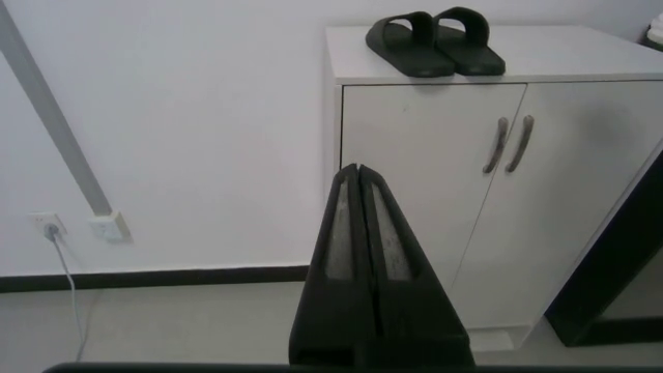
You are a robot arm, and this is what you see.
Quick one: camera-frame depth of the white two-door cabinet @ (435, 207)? 50.8 centimeters.
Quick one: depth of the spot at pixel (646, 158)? 48.9 centimeters.
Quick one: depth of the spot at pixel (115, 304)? 89.0 centimeters.
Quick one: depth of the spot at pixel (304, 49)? 59.9 centimeters.
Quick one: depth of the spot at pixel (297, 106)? 65.7 centimeters.
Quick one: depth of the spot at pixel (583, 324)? 77.6 centimeters.
